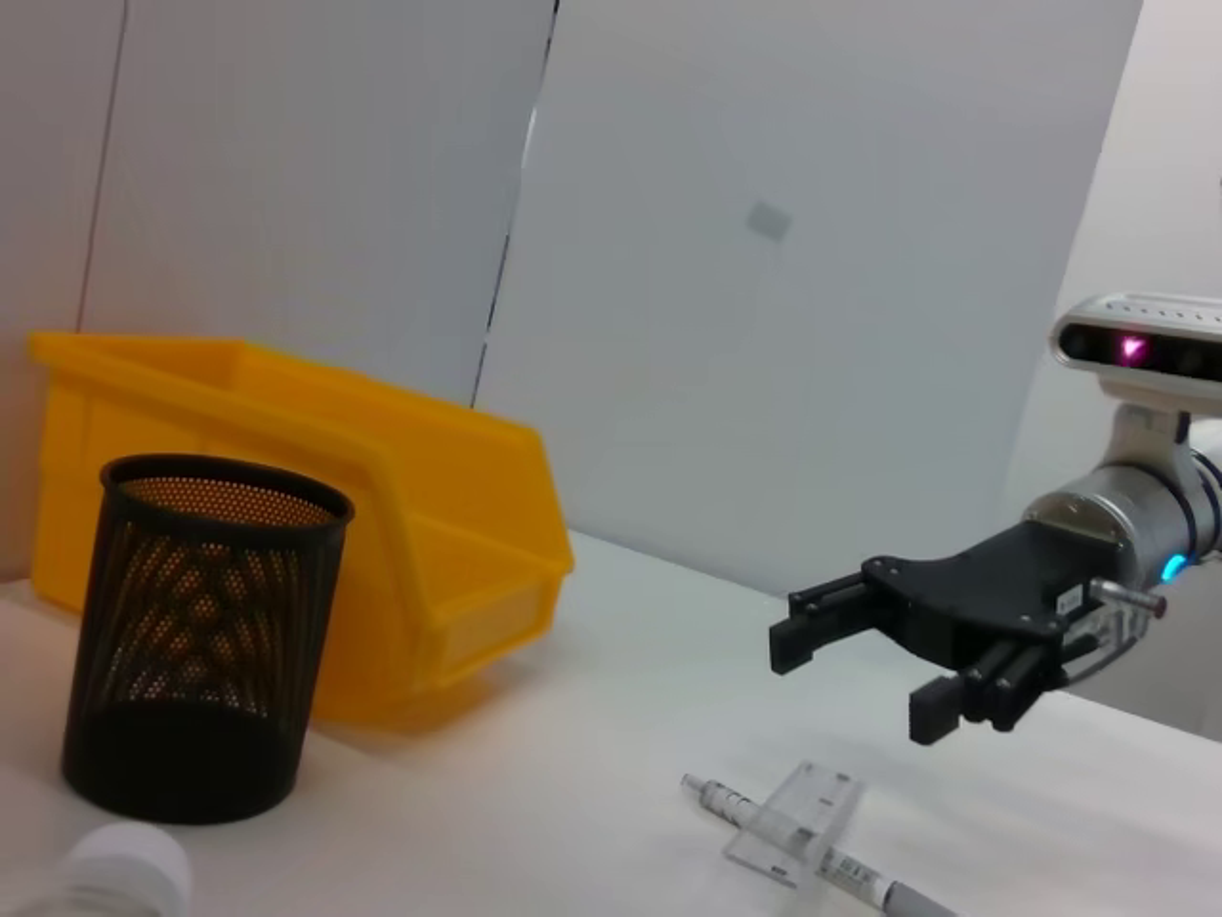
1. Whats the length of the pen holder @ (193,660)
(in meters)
Roughly 0.129 meters at its longest.
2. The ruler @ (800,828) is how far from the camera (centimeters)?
46.0 centimeters or so.
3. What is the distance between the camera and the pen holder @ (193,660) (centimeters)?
Estimated at 37.4 centimeters.
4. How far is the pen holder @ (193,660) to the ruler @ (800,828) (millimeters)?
Somewhere around 240 millimeters.
